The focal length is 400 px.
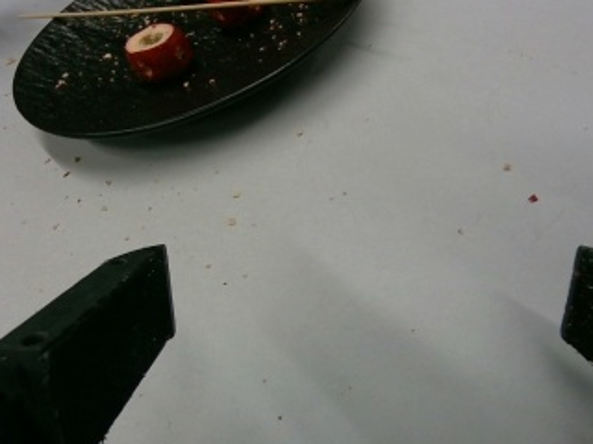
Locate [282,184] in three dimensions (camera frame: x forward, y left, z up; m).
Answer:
(0.162, 0.005, 0.015)

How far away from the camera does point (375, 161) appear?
0.154m

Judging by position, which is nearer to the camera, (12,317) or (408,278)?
(408,278)

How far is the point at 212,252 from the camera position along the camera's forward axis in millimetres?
152

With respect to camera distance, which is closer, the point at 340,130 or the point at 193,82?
the point at 340,130

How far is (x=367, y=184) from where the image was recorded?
14.9cm

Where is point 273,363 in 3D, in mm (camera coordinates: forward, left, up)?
(121, 7, -42)

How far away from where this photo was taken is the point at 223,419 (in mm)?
117

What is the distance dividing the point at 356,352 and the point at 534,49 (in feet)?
0.488

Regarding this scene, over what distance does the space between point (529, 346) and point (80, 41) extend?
28.9 centimetres

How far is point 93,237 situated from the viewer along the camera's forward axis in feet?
0.577

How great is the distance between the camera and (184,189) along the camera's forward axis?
0.177 m

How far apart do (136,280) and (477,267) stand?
0.094 meters

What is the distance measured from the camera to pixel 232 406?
118mm

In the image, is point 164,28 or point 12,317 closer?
point 12,317

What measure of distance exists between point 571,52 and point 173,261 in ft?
0.594

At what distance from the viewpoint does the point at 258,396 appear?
0.384 feet

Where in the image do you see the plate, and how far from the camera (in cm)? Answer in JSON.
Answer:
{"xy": [76, 91], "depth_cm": 22.3}
